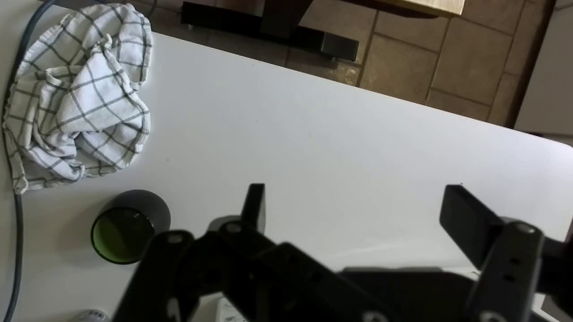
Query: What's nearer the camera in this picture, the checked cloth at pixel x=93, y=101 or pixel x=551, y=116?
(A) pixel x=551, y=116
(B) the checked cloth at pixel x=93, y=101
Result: B
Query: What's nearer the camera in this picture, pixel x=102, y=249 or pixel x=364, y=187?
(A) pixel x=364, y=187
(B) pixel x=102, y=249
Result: B
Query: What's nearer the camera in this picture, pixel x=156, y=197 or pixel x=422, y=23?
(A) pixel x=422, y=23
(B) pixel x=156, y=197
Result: B
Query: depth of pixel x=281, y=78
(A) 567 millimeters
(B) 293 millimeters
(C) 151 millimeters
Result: A
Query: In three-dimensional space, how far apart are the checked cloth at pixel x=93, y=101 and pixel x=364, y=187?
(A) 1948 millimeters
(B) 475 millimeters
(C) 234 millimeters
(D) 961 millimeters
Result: B
